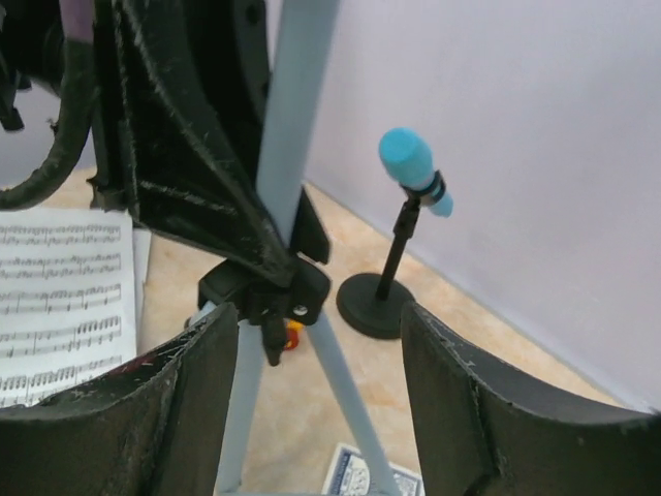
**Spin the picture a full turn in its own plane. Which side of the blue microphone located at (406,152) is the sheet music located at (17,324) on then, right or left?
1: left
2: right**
1

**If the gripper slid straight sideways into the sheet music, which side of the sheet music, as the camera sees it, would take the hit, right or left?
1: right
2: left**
1

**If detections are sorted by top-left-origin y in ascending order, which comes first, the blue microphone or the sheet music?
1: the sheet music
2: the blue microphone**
2

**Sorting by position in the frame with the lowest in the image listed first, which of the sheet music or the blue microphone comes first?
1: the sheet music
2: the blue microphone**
1

